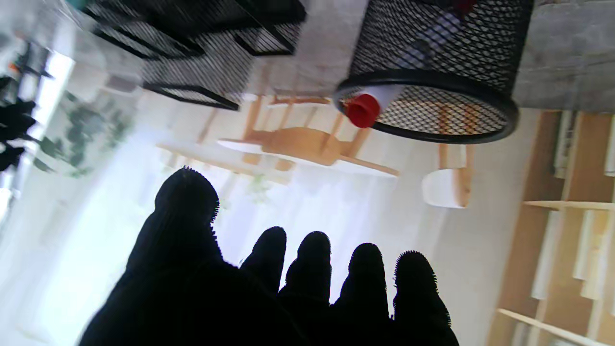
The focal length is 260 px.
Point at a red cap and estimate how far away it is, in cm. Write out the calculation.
Position in the image: (362, 108)
Endpoints: (352, 123), (375, 99)
Apparent size = √((375 − 352)² + (123 − 99)²) = 33 px
Real size ≈ 1.4 cm
Distance from the camera = focal length × real size / apparent size = 260 × 1.4 / 33 = 11.0 cm
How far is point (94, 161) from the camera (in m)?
0.869
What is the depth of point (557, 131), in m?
0.278
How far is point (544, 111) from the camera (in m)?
0.292
